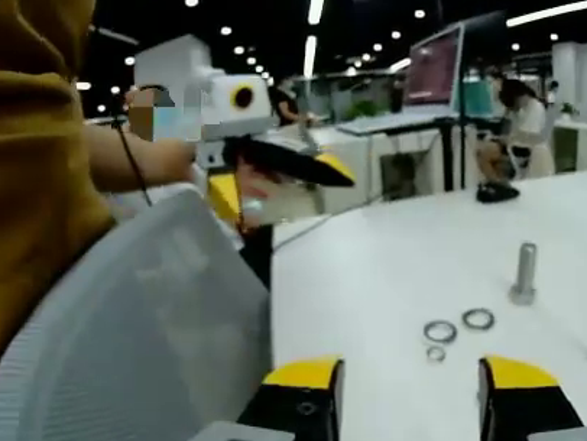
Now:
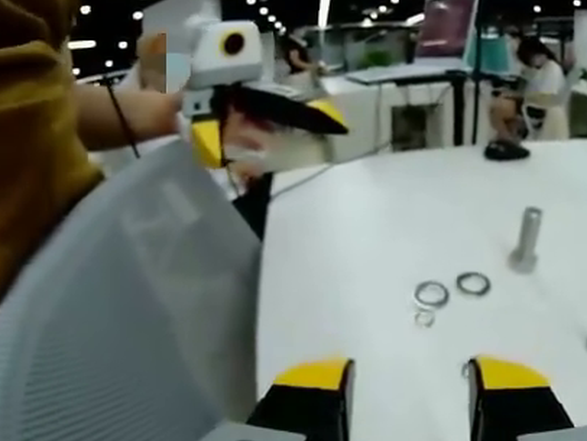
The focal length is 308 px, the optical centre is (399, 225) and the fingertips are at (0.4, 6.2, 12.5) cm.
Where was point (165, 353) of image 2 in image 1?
[183, 399]
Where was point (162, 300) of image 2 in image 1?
[179, 346]
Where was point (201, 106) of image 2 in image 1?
[215, 158]
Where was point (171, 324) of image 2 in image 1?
[183, 371]
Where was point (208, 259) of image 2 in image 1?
[219, 308]
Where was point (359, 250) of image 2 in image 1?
[365, 296]
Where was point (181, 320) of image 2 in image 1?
[193, 368]
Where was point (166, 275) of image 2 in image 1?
[182, 321]
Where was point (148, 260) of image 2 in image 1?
[163, 306]
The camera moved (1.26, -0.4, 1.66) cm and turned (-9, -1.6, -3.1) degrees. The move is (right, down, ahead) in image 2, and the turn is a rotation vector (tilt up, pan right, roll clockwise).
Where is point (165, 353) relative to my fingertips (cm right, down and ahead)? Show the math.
Same point in image 1: (183, 399)
Lens distortion: too large to triangulate
Depth ≈ 15.5 cm
Right of the camera ≈ -16.4 cm
Down from the camera ≈ 9.0 cm
From the fingertips = (right, down, depth) - fingertips = (-16.4, 9.0, 15.5) - (0.4, 6.2, 12.5) = (-16.8, 2.8, 3.0) cm
Between the fingers? no
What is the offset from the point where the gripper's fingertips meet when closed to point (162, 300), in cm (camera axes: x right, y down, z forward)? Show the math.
Same point in image 1: (179, 346)
Lens distortion: too large to triangulate
Depth ≈ 17.6 cm
Right of the camera ≈ -17.8 cm
Down from the camera ≈ 5.7 cm
From the fingertips = (right, down, depth) - fingertips = (-17.8, 5.7, 17.6) - (0.4, 6.2, 12.5) = (-18.2, -0.5, 5.1) cm
Between the fingers? no
